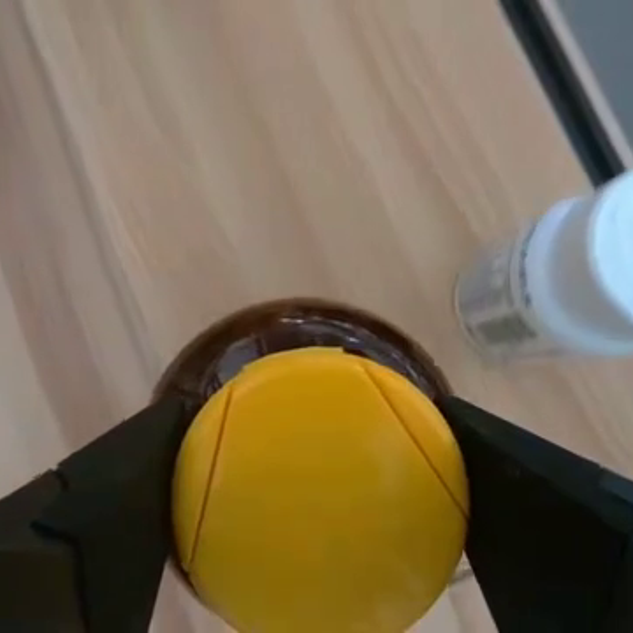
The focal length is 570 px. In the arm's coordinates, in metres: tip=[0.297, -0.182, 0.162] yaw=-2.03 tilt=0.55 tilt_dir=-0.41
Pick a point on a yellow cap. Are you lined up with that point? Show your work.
Yellow cap: pixel (322, 486)
Where the gripper would land: (315, 417)
Offset right in the image ≈ -0.002 m
Offset up in the image ≈ -0.010 m
Image right, in the arm's axes = (cos(yaw), sin(yaw)) = (cos(-2.03), sin(-2.03)) = (-0.443, -0.896)
Image up, in the arm's axes = (-sin(yaw), cos(yaw)) = (0.896, -0.443)
Move = offset right * image right + offset up * image up = -0.002 * (-0.443, -0.896) + (-0.010) * (0.896, -0.443) = (-0.008, 0.006) m
Target = tip + move = (0.297, -0.182) + (-0.008, 0.006) = (0.289, -0.176) m
Distance to move = sqrt((-0.008)^2 + 0.006^2) = 0.010 m
Lined up (within 0.02 m)? 0.010 < 0.02, so yes
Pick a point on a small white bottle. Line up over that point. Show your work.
Small white bottle: pixel (626, 275)
Where the gripper would land: (315, 417)
Offset right in the image ≈ 0.078 m
Offset up in the image ≈ 0.035 m
Image right, in the arm's axes = (cos(yaw), sin(yaw)) = (cos(-2.03), sin(-2.03)) = (-0.443, -0.896)
Image up, in the arm's axes = (-sin(yaw), cos(yaw)) = (0.896, -0.443)
Move = offset right * image right + offset up * image up = 0.078 * (-0.443, -0.896) + 0.035 * (0.896, -0.443) = (-0.003, -0.085) m
Target = tip + move = (0.297, -0.182) + (-0.003, -0.085) = (0.294, -0.267) m
Distance to move = sqrt((-0.003)^2 + (-0.085)^2) = 0.085 m
Lined up before moving (within 0.02 m)? 0.085 >= 0.02, so no
